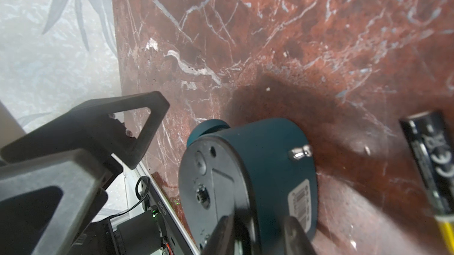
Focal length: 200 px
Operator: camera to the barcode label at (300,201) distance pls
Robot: 4.2 in
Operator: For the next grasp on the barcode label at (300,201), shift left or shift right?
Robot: Right
